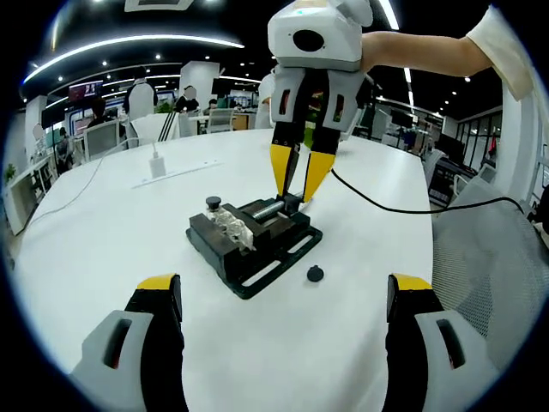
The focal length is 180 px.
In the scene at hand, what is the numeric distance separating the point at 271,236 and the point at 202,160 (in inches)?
17.73

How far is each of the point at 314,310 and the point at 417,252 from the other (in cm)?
20.9

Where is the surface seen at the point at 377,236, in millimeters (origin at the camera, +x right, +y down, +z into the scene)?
(162, 61, 270)

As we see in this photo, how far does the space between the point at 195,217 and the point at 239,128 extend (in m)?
4.464

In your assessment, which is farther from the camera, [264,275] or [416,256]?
[416,256]

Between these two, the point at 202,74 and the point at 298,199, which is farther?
the point at 202,74

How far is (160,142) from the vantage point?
80.9cm

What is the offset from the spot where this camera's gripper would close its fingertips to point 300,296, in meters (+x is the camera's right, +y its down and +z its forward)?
(0.017, 0.041, 0.054)

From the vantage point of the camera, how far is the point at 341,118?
135 millimetres

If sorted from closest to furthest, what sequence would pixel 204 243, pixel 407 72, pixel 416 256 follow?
1. pixel 204 243
2. pixel 416 256
3. pixel 407 72

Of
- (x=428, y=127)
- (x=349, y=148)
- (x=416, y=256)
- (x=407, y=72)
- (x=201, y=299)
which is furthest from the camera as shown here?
(x=428, y=127)

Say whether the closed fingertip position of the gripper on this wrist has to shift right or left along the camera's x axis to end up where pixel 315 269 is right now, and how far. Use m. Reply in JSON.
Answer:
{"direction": "right", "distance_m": 0.034}

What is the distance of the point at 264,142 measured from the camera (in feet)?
2.908

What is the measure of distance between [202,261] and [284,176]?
0.459ft

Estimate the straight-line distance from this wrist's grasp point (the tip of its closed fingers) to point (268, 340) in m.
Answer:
0.065

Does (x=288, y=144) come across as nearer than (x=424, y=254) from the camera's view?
Yes

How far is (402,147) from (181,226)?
5241 mm

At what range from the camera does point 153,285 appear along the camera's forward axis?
0.244 ft

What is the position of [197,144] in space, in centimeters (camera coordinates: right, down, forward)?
(-39.1, -26.1, 76.2)

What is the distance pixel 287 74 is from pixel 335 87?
0.159 ft

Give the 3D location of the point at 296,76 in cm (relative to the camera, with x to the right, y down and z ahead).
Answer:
(1.4, -11.5, 14.2)

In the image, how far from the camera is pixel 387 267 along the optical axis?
207mm

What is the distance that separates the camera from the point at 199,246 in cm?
19.7

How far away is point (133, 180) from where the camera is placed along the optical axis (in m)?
0.373

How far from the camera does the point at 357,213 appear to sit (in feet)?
1.093

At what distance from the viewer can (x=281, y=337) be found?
0.126 metres

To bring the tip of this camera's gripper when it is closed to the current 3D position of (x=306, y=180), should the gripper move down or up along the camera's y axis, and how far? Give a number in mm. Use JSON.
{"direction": "up", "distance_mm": 75}
